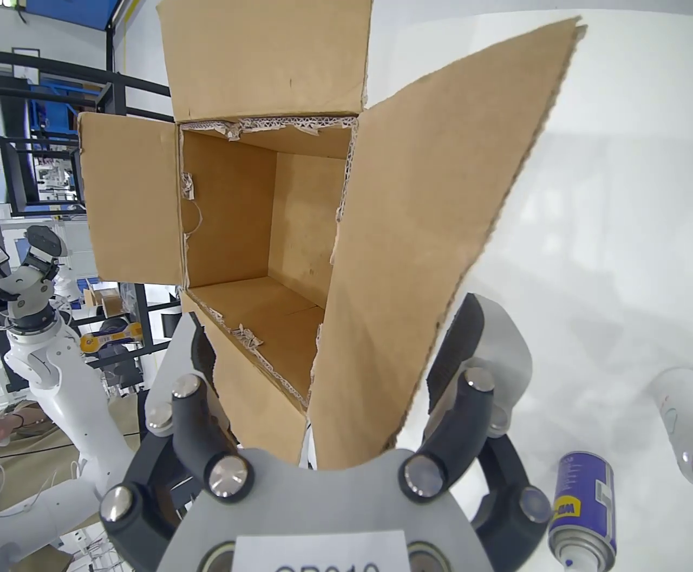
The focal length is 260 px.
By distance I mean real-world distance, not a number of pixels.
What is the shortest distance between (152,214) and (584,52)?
491mm

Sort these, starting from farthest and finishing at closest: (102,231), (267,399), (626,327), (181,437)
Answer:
(102,231)
(267,399)
(626,327)
(181,437)

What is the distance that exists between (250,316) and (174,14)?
13.82 inches

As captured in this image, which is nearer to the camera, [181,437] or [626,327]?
[181,437]

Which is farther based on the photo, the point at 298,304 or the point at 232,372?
the point at 298,304

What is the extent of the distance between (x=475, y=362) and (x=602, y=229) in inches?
8.28

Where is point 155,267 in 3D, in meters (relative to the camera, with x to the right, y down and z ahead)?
(-0.277, -0.021, 0.379)

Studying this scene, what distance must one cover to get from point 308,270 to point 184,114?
0.848 ft

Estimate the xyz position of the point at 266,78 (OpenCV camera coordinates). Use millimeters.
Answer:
(-56, -150, 185)

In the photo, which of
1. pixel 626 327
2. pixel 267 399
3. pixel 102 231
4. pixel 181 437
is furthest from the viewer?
pixel 102 231

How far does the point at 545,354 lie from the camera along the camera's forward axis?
0.235 metres

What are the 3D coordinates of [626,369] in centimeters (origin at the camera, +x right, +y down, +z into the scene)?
(23.2, 7.1, 19.6)

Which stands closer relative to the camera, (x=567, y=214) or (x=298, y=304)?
(x=567, y=214)

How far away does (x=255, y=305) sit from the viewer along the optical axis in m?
0.394

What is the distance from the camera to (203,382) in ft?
0.258

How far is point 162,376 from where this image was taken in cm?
8.4

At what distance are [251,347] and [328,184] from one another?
240 millimetres

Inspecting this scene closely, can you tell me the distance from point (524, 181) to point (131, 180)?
1.470 ft

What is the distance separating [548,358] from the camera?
23.4 centimetres

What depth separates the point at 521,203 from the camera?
22.8 centimetres

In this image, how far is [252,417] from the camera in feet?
0.971

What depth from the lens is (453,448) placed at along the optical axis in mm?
63

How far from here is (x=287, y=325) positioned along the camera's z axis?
35.9 centimetres
